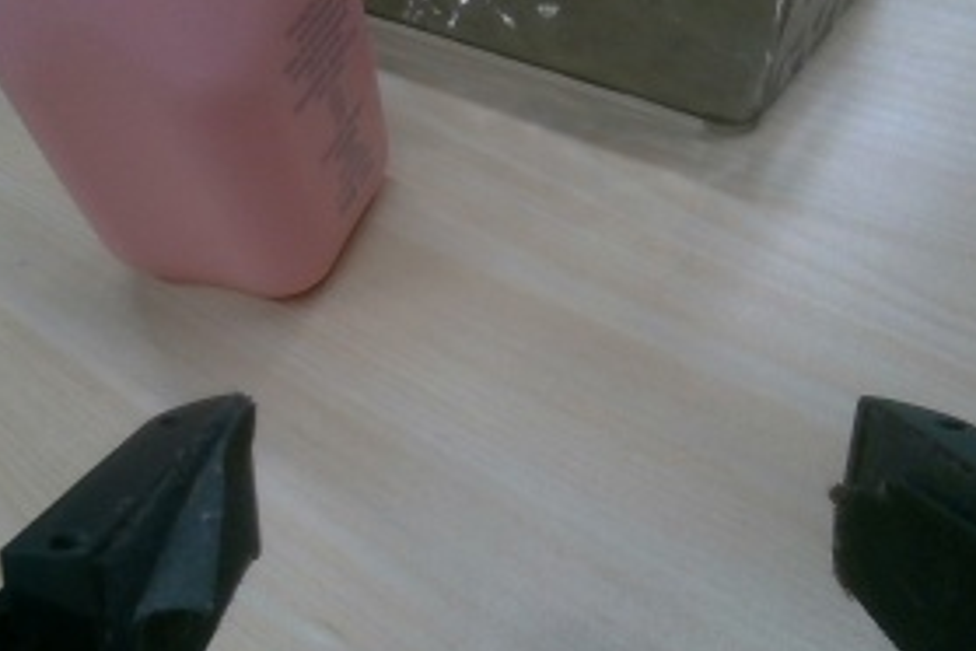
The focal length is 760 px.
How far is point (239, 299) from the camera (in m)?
0.208
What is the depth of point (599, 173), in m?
0.227
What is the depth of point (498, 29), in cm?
25.5
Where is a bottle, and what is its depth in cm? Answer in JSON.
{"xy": [183, 71], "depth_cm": 14.8}
